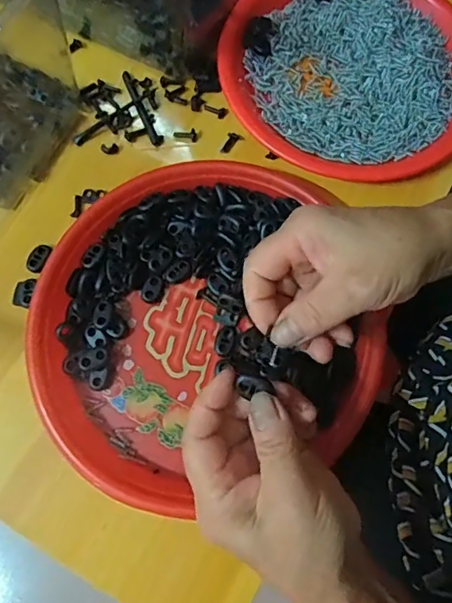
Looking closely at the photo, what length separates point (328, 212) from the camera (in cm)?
25.9

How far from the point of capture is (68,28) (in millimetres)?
427

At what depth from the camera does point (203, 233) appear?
1.243 feet

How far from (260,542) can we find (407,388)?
18.6cm

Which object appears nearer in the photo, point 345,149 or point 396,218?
point 396,218

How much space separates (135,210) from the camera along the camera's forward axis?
1.235ft

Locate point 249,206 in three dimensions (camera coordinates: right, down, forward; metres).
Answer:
(0.020, -0.077, 0.377)

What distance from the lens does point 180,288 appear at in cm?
38.0

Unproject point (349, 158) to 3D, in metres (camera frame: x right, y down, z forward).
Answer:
(0.103, -0.120, 0.386)

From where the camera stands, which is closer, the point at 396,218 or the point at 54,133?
the point at 396,218

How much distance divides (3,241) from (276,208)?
0.688 feet

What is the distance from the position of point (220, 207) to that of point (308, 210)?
127mm

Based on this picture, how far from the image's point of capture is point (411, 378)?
0.391 metres

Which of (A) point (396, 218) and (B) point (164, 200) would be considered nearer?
(A) point (396, 218)

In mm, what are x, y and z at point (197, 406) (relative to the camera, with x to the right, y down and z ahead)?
(-13, 51, 277)

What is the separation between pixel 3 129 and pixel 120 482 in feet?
0.907

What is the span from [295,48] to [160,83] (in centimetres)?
12.5

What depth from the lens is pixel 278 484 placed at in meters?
0.259

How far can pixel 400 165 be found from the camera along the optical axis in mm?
380

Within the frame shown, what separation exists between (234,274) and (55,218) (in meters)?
0.150

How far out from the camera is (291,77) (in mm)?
416
